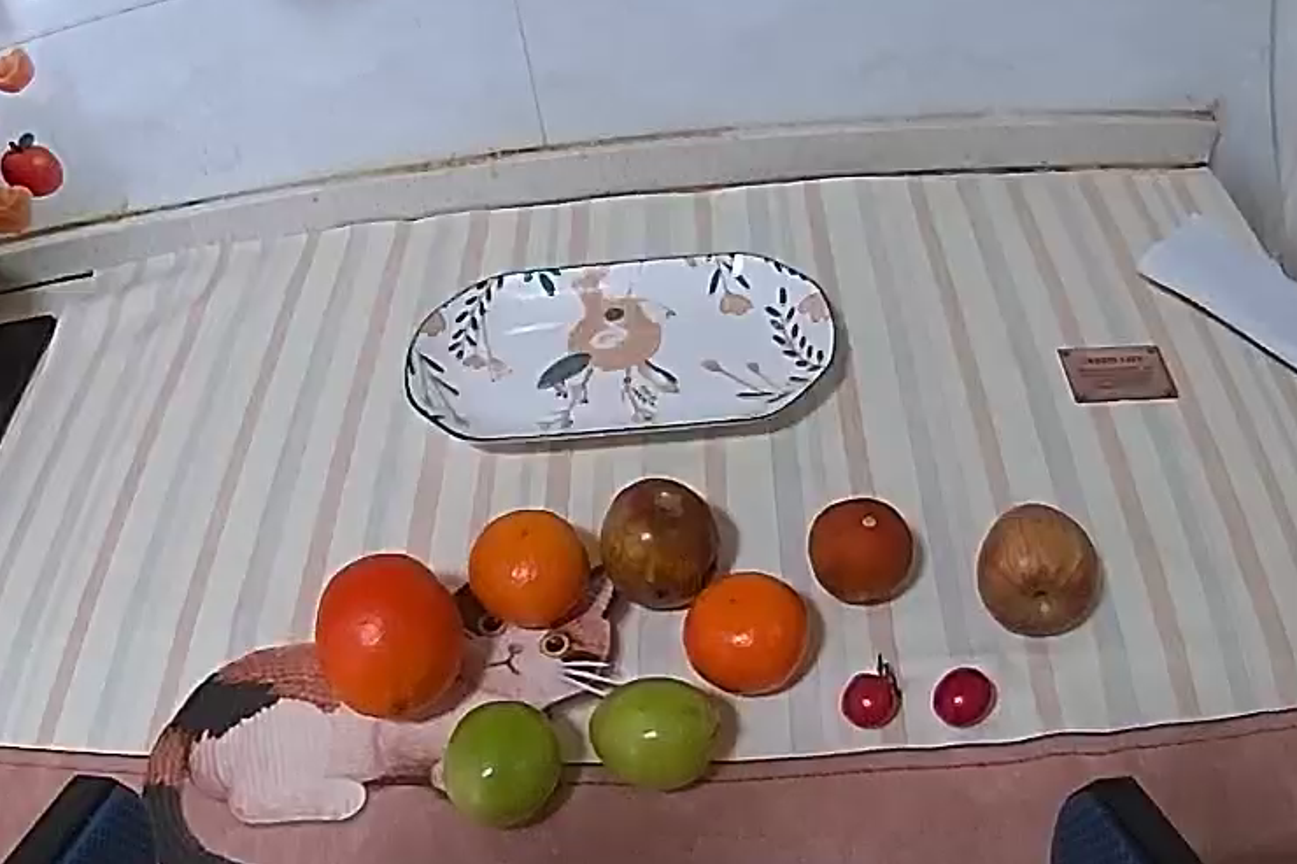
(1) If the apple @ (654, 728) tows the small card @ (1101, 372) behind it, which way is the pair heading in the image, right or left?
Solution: left
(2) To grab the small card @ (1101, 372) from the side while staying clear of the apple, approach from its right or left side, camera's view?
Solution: right
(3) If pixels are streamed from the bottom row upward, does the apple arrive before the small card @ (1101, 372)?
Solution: yes
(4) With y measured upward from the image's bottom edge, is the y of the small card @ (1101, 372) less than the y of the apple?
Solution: no
